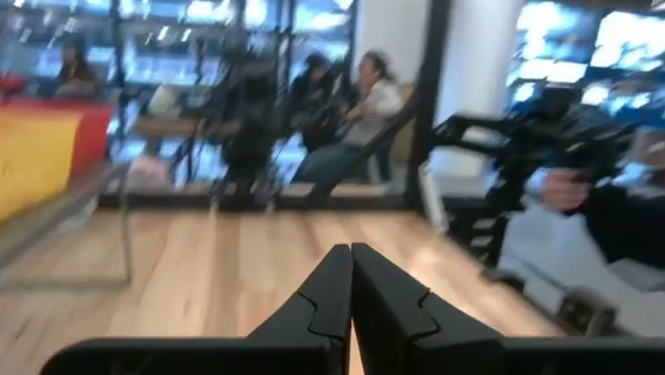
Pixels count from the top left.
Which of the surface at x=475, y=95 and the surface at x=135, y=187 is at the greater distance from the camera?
the surface at x=475, y=95
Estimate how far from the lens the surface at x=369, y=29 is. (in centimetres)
about 344.9 cm
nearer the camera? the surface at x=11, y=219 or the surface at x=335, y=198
the surface at x=11, y=219
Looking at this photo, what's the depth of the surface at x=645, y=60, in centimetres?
about 413.4 cm
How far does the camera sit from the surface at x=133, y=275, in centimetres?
about 47.1 cm
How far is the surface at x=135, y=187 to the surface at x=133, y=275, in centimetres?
about 32.3 cm
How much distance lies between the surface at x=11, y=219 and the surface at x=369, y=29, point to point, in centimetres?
about 356.0 cm
